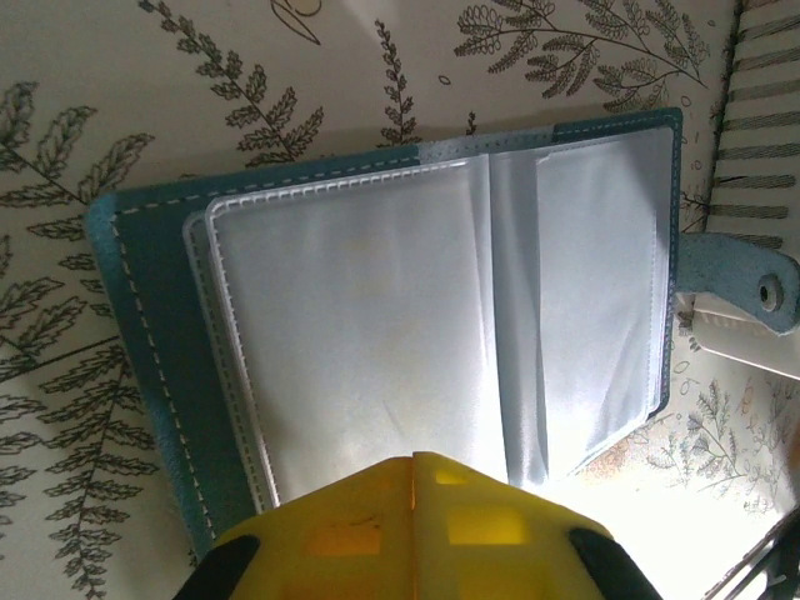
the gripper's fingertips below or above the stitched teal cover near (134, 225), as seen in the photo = below
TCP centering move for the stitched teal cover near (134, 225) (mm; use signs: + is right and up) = [-41, +51]
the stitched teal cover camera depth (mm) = 71
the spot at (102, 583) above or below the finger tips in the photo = below
